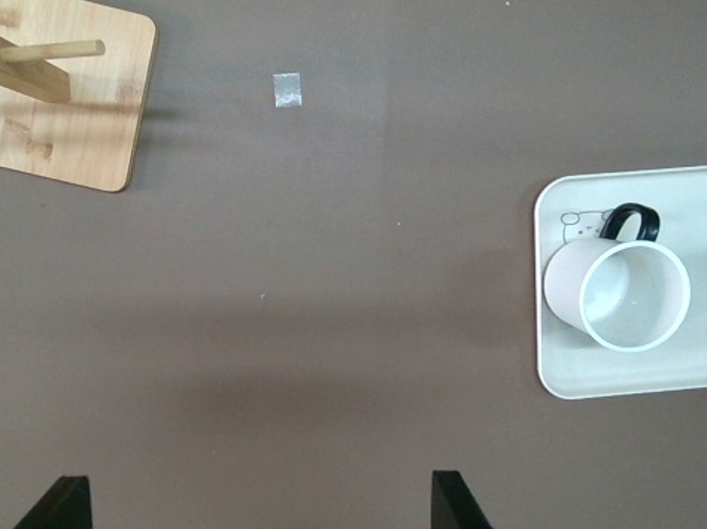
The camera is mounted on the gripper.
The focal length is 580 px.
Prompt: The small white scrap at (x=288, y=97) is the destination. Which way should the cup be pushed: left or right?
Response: left

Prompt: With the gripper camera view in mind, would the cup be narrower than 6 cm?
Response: no

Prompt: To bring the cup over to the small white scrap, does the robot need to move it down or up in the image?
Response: up

